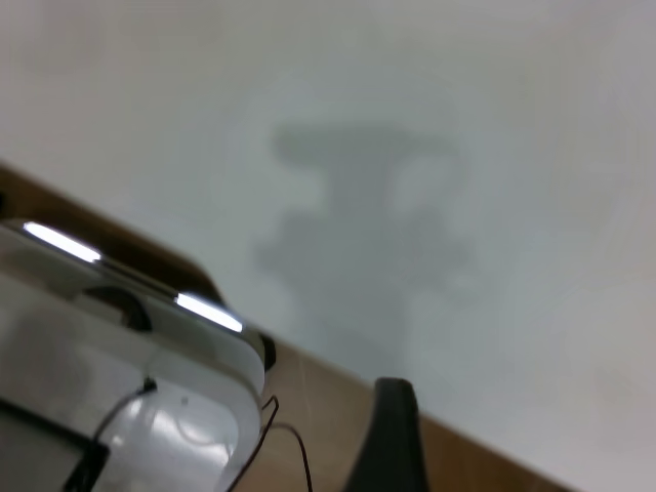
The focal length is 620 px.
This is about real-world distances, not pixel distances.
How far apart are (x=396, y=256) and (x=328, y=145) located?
10.0 cm

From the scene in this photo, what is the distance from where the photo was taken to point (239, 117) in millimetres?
457

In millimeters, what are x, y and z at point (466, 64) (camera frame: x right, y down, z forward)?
(106, -138, 462)

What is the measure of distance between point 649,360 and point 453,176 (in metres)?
0.220

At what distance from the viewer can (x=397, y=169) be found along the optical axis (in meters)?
0.470

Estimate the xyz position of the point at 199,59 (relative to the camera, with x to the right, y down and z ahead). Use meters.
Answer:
(-0.088, -0.137, 0.449)

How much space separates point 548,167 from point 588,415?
0.204m

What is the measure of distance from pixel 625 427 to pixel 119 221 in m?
0.433

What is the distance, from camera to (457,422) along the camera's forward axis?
1.646 ft

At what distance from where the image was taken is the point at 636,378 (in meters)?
0.507

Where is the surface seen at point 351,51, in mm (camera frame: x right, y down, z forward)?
(21, -145, 455)

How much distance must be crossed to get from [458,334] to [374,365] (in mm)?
70

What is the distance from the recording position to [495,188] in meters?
0.477

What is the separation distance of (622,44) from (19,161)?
1.471 ft

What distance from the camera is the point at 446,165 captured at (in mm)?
472

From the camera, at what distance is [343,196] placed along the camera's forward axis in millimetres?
470

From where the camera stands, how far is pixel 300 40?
0.452 metres

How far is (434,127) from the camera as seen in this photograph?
467 millimetres
